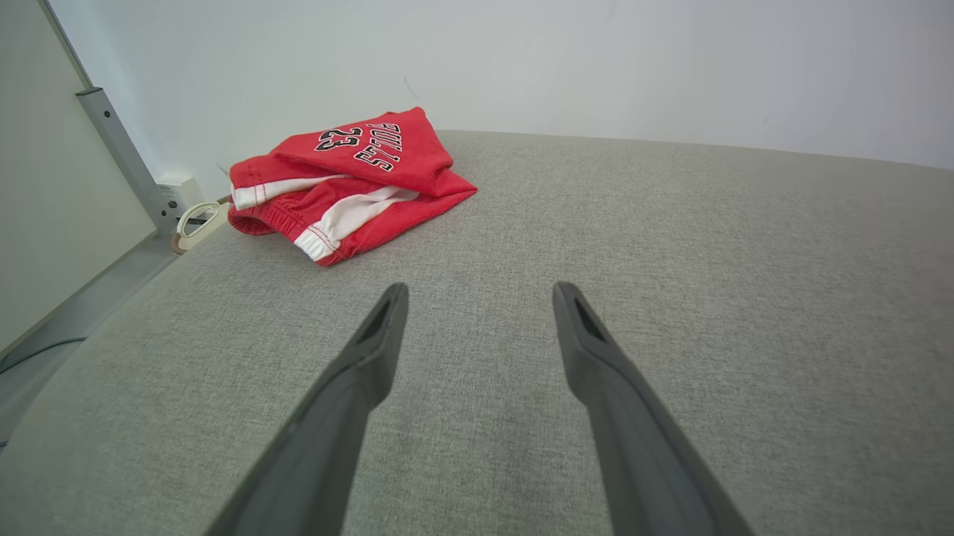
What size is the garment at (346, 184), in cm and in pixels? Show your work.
Physical size: about 16.0 cm
Edges: (249, 234), (437, 139)
Size in the image = sqrt((437 - 249)^2 + (234 - 139)^2) = 211 px
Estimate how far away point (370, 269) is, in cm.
22.3
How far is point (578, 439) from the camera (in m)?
0.151
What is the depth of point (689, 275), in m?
0.205
